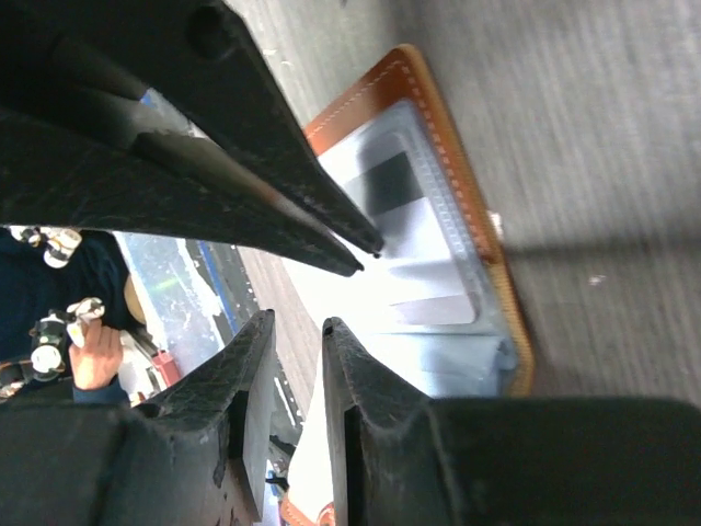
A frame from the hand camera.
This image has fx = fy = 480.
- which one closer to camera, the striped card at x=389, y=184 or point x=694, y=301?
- Point x=694, y=301.
